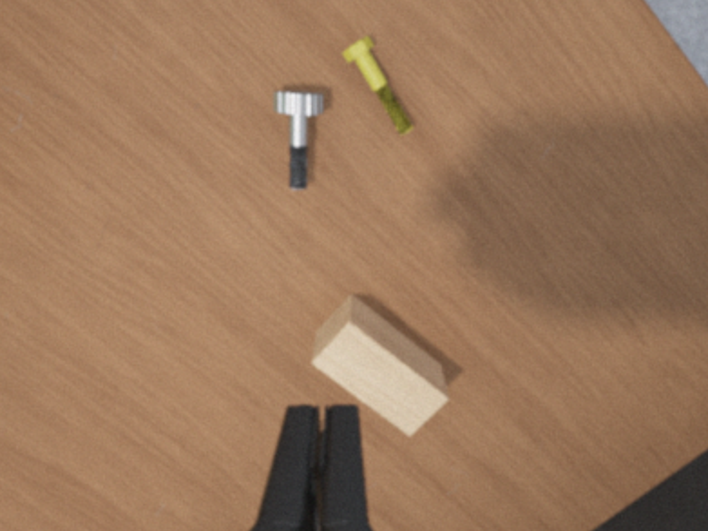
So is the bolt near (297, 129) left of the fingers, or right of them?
left
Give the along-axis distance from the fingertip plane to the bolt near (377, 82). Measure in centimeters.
21.5 centimeters
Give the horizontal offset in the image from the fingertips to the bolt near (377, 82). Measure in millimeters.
12 millimeters right
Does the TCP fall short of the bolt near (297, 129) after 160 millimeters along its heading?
yes
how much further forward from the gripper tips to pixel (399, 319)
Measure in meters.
0.197 meters
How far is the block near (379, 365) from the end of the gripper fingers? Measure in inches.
7.7 inches
